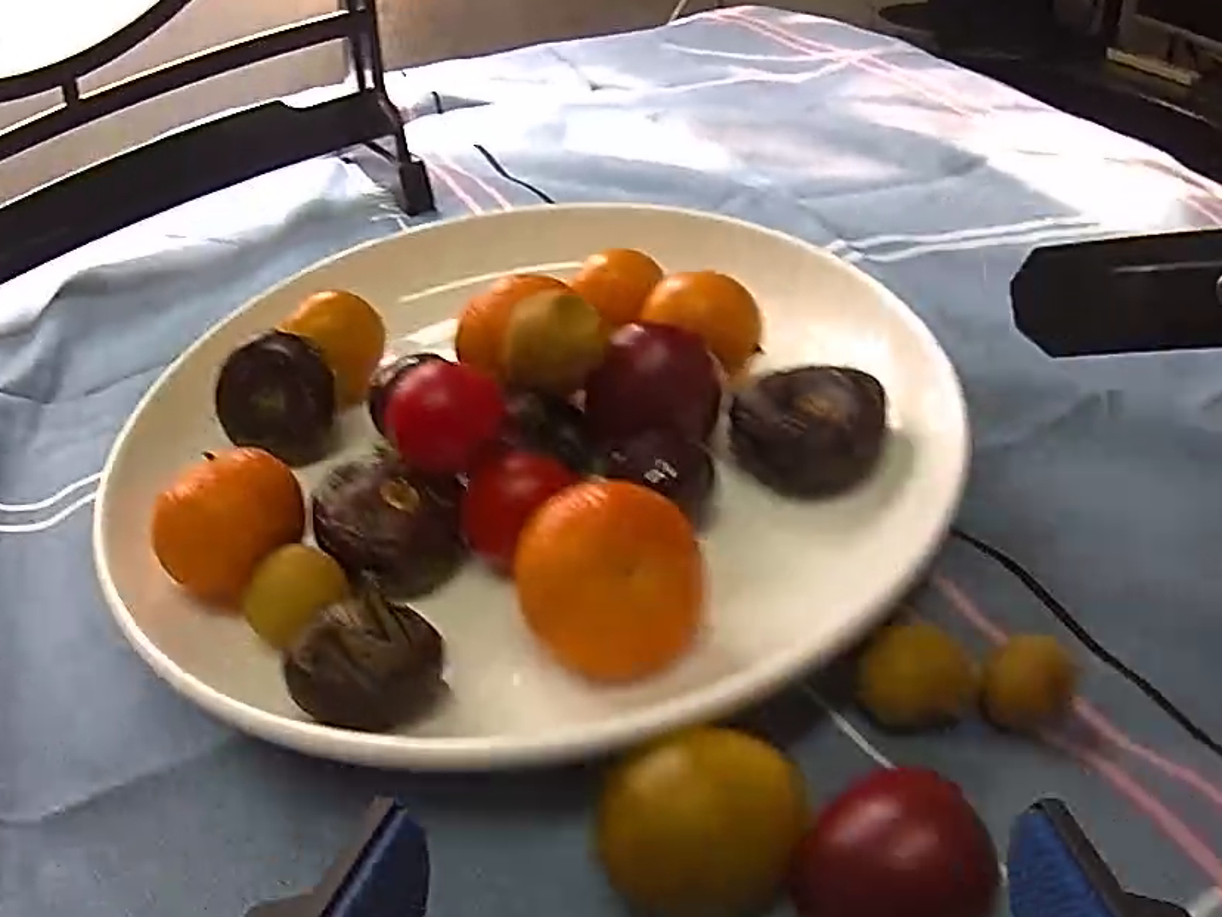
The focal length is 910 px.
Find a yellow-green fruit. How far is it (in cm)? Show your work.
Position in the image: (701, 826)
Opposite edges: (604, 788), (789, 865)
Apparent size = √((789 − 604)² + (865 − 788)²) = 200 px
Actual size ≈ 3.7 cm
Distance from the camera = focal length × actual size / apparent size = 910 × 3.7 / 200 = 16.8 cm
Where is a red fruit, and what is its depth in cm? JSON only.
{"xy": [898, 867], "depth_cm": 15.1}
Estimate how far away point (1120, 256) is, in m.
0.129
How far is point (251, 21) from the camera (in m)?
0.877
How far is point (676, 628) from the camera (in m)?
0.204
